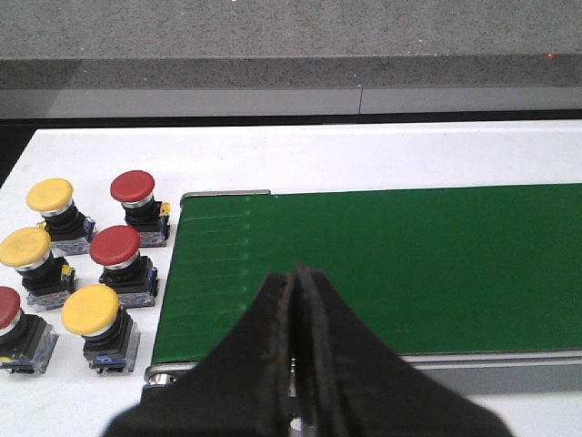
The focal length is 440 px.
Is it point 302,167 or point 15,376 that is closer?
point 15,376

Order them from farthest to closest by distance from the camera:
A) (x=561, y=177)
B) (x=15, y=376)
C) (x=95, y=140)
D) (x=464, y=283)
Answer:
(x=95, y=140) → (x=561, y=177) → (x=15, y=376) → (x=464, y=283)

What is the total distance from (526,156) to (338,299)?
0.501 m

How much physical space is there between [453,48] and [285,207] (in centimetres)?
28.3

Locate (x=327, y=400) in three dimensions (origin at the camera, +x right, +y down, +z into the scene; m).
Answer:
(0.005, 0.030, 0.067)

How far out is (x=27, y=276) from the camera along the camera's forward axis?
1.177 feet

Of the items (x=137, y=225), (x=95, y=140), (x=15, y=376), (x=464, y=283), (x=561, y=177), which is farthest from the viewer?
(x=95, y=140)

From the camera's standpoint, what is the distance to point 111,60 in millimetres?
501

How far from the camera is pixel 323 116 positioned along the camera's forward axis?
572 millimetres

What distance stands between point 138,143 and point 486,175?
1.347 ft

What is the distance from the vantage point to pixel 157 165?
52.1 centimetres

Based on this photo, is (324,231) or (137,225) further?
(137,225)

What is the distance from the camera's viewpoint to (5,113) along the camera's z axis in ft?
1.858

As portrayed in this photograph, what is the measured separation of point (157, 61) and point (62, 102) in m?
0.146

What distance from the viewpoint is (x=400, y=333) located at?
0.980 feet

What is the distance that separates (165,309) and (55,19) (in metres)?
0.445

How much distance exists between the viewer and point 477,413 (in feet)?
0.189

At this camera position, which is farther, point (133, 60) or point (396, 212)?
point (133, 60)

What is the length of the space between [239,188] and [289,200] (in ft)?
0.402

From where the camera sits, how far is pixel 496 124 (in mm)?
562

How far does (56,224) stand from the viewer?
0.403 meters

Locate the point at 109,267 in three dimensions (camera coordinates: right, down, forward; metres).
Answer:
(-0.140, 0.053, 0.344)

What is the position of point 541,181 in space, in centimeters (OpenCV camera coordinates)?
(27.3, -1.8, 49.1)
